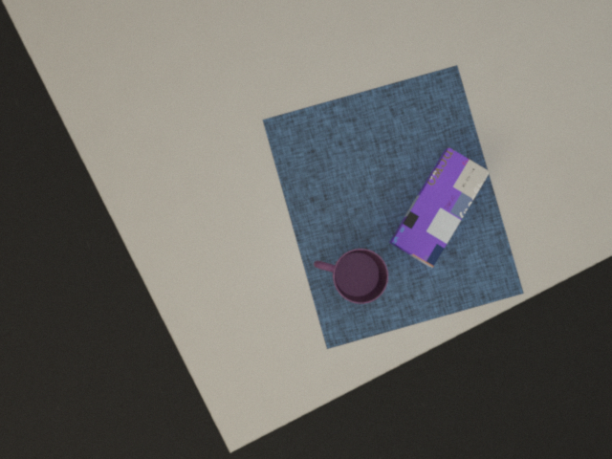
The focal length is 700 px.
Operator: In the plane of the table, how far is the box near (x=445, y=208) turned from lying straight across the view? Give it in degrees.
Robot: 59
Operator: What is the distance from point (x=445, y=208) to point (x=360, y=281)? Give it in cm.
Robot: 15.4
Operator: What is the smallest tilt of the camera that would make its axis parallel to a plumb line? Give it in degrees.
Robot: 2
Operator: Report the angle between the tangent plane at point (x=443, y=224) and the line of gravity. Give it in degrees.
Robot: 90
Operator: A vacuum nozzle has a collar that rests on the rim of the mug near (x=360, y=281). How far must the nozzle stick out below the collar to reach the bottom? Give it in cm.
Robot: 6.9
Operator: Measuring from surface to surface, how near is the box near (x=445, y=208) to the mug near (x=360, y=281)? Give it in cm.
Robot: 2.9
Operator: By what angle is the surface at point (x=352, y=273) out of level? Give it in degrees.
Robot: 0
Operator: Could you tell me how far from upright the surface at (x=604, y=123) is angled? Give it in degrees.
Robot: 90
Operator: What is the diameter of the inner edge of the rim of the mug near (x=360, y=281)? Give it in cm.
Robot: 6.9
